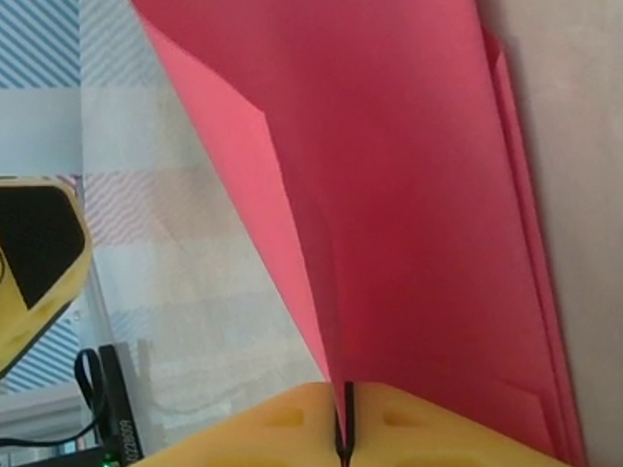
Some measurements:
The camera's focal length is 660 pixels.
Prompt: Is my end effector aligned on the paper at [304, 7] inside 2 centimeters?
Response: nope

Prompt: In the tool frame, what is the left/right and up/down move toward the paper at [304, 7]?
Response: 0.7 centimeters to the left and 5.0 centimeters up

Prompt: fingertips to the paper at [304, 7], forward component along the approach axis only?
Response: about 3.6 centimeters

